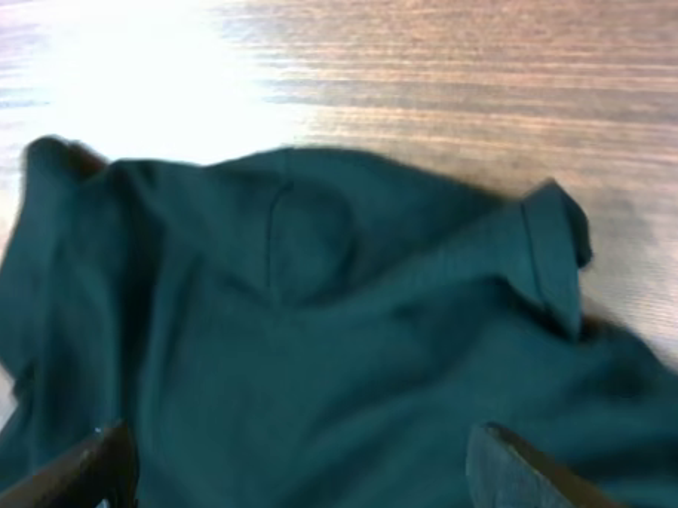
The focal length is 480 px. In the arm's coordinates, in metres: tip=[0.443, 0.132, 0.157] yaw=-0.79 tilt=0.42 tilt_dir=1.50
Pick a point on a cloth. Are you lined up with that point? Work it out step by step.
Cloth: pixel (303, 305)
Going straight down, the gripper lands at: (402, 300)
Error right in the image: about -0.054 m
Error up in the image: about -0.006 m
Image right, in the arm's axes = (cos(yaw), sin(yaw)) = (cos(-0.79), sin(-0.79)) = (0.704, -0.710)
Image up, in the arm's axes = (-sin(yaw), cos(yaw)) = (0.710, 0.704)
Move = error right * image right + error up * image up = -0.054 * (0.704, -0.710) + (-0.006) * (0.710, 0.704) = (-0.042, 0.034) m
New position = tip + move = (0.443, 0.132) + (-0.042, 0.034) = (0.401, 0.166) m
Distance to move = sqrt((-0.042)^2 + 0.034^2) = 0.054 m
Lined up (within 0.02 m)? 0.054 >= 0.02, so no
